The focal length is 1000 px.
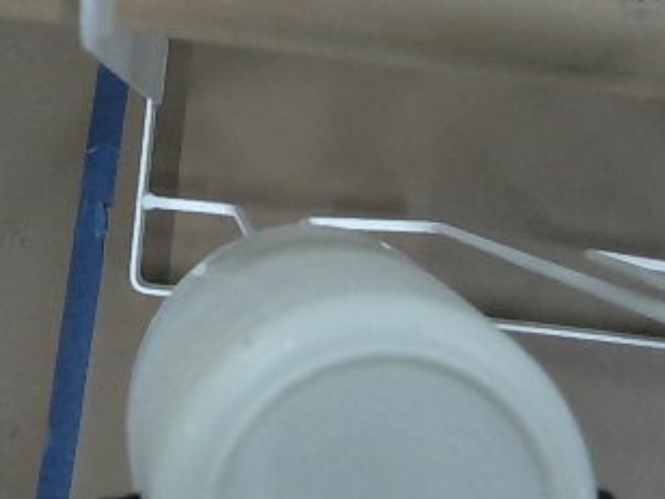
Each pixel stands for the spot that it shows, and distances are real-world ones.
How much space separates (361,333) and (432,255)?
0.18m

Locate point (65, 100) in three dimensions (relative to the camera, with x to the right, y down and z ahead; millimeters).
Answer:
(-81, -45, 299)

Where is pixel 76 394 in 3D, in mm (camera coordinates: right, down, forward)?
(-78, 44, 308)

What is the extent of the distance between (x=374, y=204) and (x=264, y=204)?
0.112 feet

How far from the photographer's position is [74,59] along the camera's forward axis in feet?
0.98

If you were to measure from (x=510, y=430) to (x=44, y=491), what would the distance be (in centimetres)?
21.2

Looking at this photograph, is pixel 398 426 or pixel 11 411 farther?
pixel 11 411

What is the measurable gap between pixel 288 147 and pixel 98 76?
0.06 m

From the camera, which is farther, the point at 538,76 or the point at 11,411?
the point at 11,411

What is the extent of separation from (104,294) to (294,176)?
0.07m

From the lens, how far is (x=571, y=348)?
12.68 inches

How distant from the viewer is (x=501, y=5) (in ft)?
0.44

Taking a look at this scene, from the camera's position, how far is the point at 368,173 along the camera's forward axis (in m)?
0.31

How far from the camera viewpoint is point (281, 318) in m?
0.13

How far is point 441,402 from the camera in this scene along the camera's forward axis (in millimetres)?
135

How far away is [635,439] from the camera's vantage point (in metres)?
0.33

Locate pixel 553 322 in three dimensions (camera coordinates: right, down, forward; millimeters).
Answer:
(69, 23, 320)

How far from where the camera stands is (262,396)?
0.13m

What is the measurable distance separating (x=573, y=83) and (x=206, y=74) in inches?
7.04

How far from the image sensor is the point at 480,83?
0.31 metres

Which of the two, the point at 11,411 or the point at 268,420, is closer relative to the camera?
the point at 268,420
